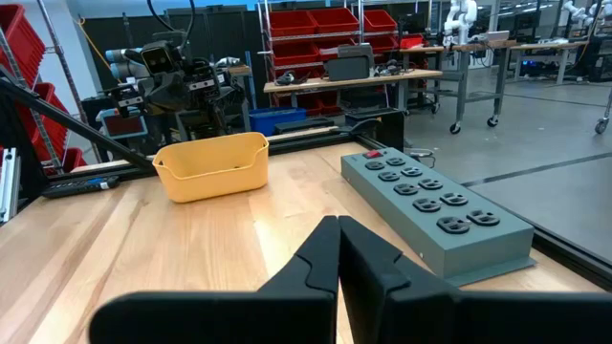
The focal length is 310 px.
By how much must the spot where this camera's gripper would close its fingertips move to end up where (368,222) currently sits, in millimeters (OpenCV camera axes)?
(75, 49, 328)

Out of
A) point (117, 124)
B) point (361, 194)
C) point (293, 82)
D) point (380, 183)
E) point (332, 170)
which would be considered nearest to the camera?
point (380, 183)

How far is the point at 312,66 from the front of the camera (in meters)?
3.33

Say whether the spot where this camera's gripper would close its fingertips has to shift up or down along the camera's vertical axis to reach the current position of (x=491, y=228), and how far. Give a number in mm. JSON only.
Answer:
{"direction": "down", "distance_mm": 39}

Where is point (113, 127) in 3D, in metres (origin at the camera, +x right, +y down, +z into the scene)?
(-1.437, -0.345, 2.266)

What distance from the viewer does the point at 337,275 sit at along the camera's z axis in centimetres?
6.5

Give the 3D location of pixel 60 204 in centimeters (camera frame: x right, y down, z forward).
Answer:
(-47.6, 5.7, 58.9)

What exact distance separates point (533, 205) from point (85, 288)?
234.0 cm

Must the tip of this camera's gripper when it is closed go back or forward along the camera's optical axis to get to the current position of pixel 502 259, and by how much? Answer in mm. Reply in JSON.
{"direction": "forward", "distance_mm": 213}

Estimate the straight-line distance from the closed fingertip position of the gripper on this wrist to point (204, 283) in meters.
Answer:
0.29

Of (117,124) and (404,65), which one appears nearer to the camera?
(117,124)

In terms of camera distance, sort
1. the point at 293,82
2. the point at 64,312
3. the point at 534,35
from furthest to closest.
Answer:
the point at 534,35
the point at 293,82
the point at 64,312

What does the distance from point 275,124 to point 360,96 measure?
1.20m

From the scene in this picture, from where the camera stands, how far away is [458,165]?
263.4 centimetres

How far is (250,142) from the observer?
24.91 inches

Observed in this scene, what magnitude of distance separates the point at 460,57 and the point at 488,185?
5.469 ft

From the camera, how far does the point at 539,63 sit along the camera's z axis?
5422 mm

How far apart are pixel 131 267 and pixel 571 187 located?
268.6cm

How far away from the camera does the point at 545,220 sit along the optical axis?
70.80 inches

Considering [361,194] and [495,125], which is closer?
[361,194]

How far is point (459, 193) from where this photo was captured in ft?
1.31

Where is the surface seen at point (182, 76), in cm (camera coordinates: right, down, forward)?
(-21.7, -16.8, 53.1)

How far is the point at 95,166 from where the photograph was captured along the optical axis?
2.464ft

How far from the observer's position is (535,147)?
9.413 ft

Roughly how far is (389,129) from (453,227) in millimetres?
2070

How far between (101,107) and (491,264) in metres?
2.68
